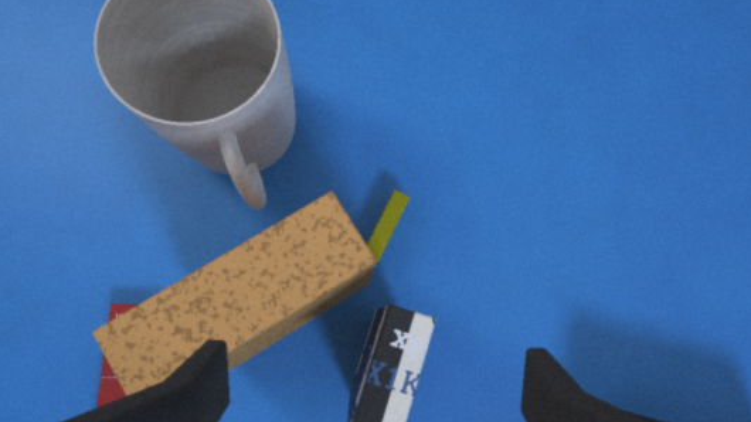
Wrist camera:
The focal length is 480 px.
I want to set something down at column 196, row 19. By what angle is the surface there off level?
87 degrees
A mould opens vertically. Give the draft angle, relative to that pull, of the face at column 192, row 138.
1 degree
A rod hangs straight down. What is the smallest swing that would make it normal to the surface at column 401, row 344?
0 degrees
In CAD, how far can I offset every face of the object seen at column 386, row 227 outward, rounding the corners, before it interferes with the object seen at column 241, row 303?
0.006 meters
